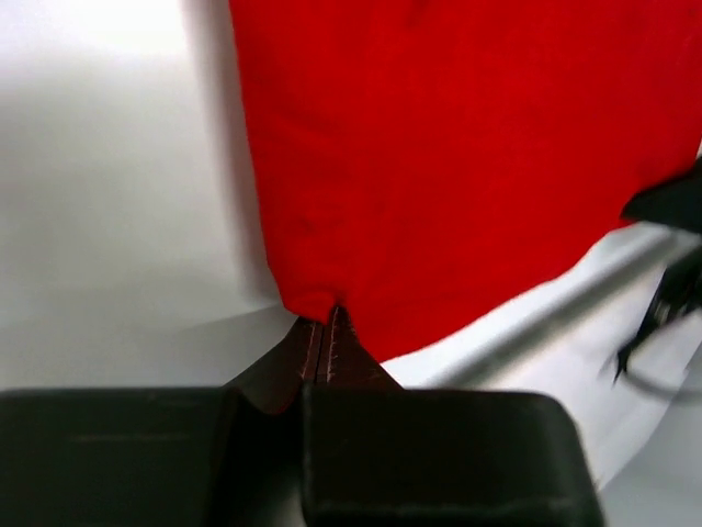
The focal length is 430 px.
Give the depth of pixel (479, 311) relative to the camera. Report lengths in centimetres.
~21.6 cm
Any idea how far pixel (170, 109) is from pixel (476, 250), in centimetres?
~13.8 cm
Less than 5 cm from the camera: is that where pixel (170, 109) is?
no
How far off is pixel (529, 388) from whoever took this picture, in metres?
~0.314 m
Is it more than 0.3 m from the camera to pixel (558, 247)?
no
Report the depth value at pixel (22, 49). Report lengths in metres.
~0.077 m
